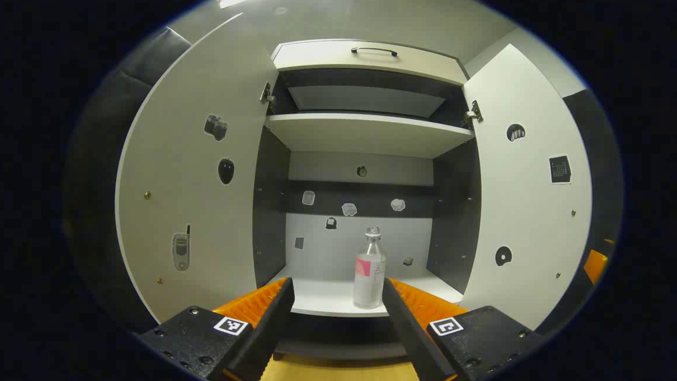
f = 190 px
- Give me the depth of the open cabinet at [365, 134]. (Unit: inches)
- I'd estimate 17.0 in.
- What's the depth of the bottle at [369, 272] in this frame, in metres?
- Close to 0.307 m.
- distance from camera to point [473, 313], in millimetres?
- Its depth is about 59 mm.
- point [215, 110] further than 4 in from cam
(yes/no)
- Yes.
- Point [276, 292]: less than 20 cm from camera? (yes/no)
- Yes.
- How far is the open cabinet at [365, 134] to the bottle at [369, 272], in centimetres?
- approx 34.6 cm
